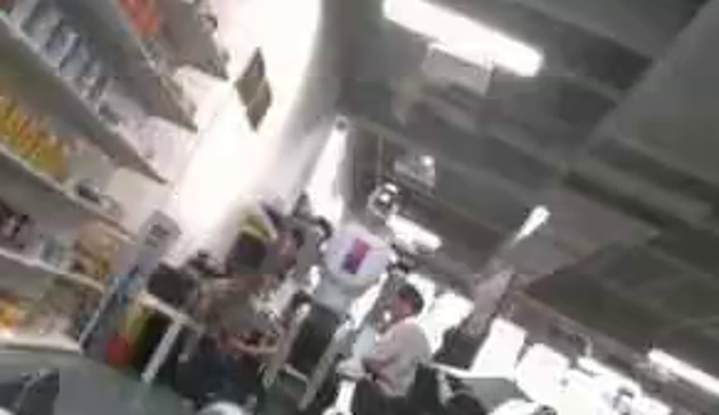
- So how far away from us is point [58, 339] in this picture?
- Roughly 4.15m.
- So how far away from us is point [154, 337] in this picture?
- Roughly 5.52m.
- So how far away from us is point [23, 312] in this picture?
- Roughly 3.58m.
